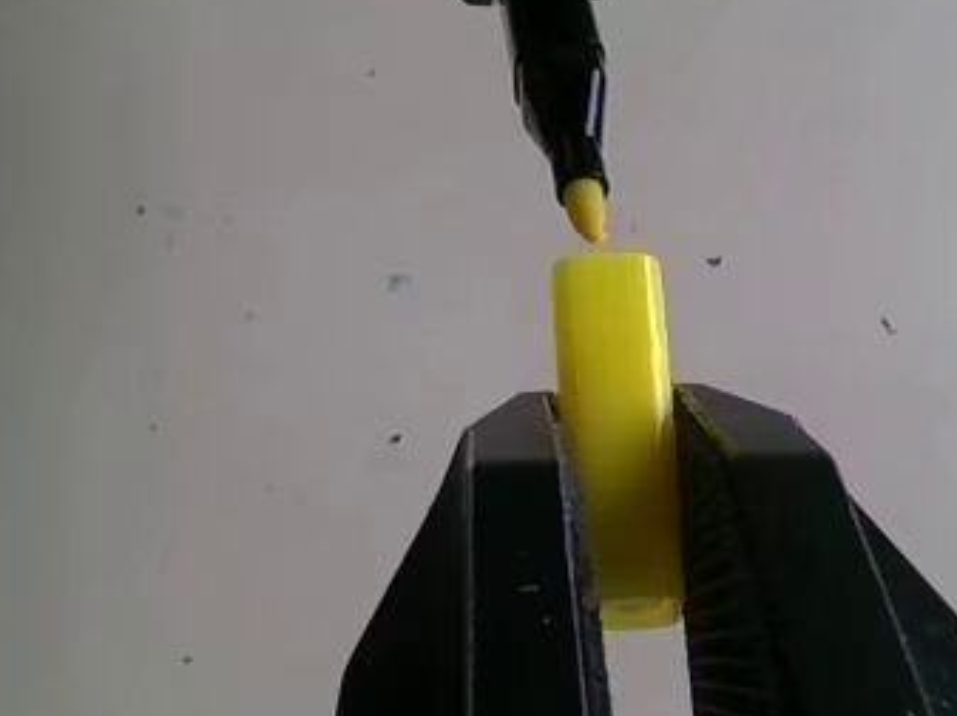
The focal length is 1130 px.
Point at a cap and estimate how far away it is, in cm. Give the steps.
Position in the image: (617, 416)
Endpoints: (609, 250), (626, 628)
Span in the image = sqrt((626 - 609)^2 + (628 - 250)^2) = 378 px
Physical span ≈ 3.3 cm
Distance = focal length * physical span / span in the image = 1130 * 3.3 / 378 = 9.9 cm
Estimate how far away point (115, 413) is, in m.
0.213
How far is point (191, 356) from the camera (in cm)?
22.0
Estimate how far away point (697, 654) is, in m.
0.084
